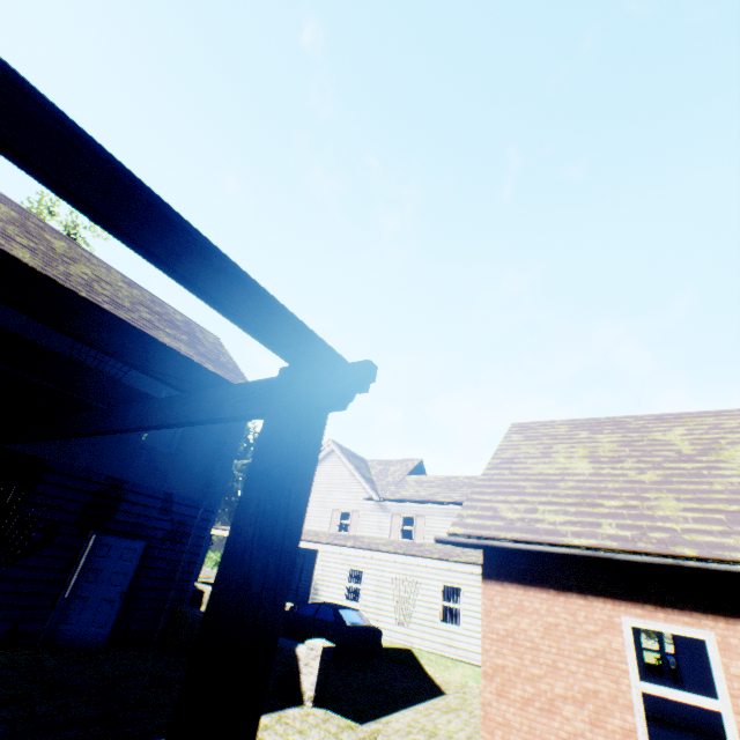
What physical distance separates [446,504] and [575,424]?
43.0 ft

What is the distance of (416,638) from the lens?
51.6ft

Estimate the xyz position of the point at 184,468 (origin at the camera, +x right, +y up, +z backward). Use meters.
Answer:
(-5.43, -2.90, -10.84)

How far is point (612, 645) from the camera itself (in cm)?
541

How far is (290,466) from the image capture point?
121 centimetres

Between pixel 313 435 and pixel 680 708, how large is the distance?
55.5 feet

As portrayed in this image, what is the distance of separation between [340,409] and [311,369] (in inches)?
7.5

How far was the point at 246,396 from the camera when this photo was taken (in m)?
1.57

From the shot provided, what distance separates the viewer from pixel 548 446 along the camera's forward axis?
1024 centimetres

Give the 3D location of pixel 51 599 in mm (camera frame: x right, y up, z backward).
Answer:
(-6881, -4958, -7992)

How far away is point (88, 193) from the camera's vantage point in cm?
86

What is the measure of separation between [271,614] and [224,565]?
0.19 metres

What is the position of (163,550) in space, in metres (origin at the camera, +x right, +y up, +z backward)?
(-5.60, -4.91, -10.04)

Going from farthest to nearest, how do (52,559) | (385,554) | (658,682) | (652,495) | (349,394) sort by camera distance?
(385,554), (658,682), (52,559), (652,495), (349,394)

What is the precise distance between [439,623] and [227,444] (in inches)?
461

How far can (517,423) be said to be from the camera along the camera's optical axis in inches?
505

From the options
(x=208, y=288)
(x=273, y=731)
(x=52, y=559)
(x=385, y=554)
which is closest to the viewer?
(x=208, y=288)

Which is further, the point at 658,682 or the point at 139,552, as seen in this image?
the point at 658,682

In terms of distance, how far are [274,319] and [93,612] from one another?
10.7m

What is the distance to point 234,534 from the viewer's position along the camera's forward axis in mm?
1147

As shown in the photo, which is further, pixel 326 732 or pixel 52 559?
pixel 52 559

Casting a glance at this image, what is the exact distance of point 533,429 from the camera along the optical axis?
39.1 ft

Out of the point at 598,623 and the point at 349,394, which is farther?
the point at 598,623
